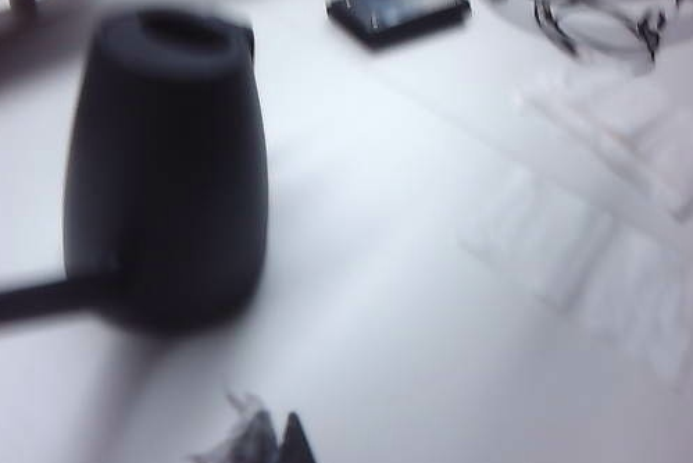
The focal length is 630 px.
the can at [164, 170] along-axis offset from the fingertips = 239 mm
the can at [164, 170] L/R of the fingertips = Left
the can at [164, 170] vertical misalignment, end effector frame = 80 mm down
